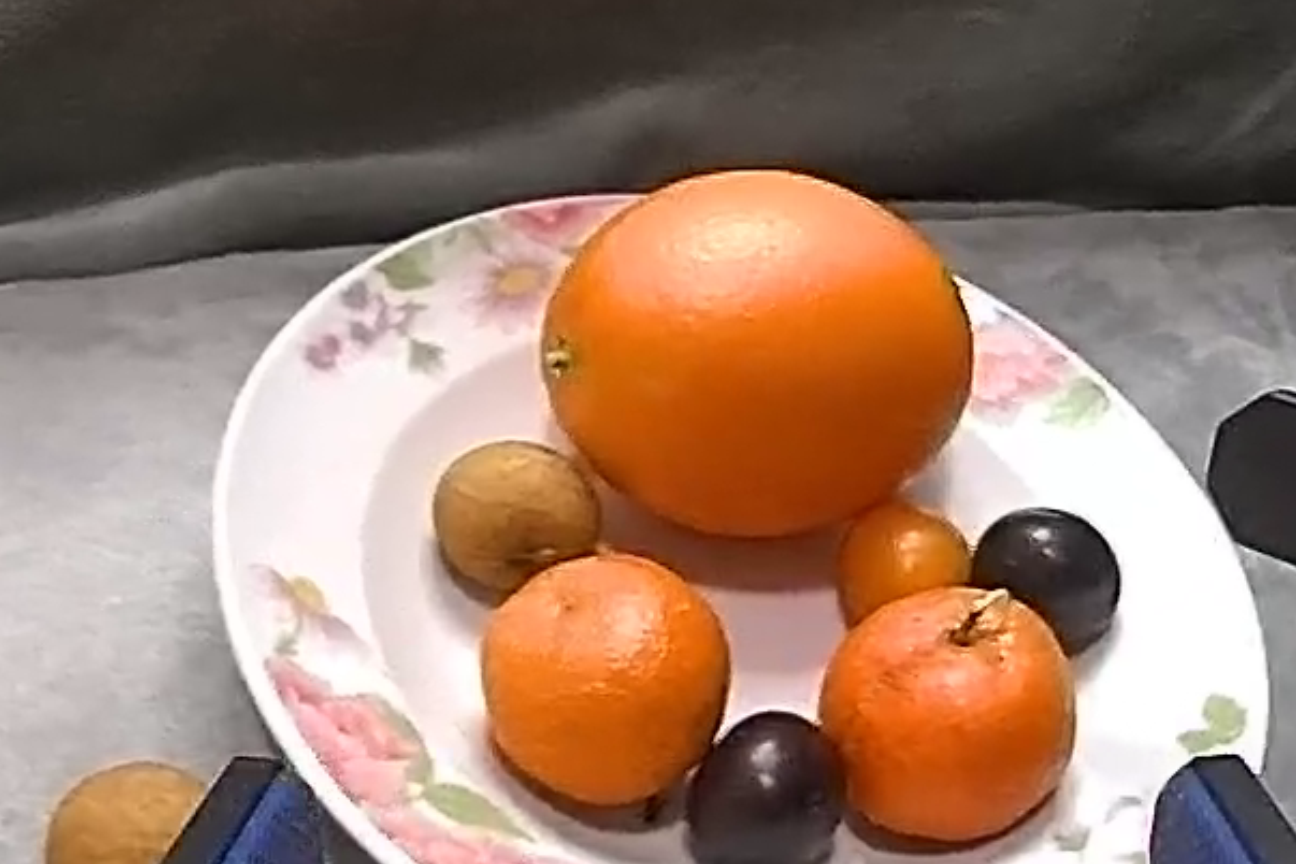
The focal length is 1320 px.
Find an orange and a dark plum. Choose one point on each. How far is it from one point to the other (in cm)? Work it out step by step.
Orange: at (757, 338), depth: about 21.0 cm
Dark plum: at (768, 794), depth: about 18.6 cm
Gap across the image: about 6.7 cm
Depth gap = 21.0 - 18.6 = 2.4 cm
Distance = sqrt(gap across the image^2 + depth gap^2) = sqrt(6.7^2 + 2.4^2) = 7.1 cm
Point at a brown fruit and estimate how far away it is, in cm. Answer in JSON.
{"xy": [112, 822], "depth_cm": 15.5}
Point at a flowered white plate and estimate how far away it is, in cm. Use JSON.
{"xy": [411, 357], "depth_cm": 23.7}
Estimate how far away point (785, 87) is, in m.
0.330
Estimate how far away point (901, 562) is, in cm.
22.4
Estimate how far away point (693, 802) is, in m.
0.190
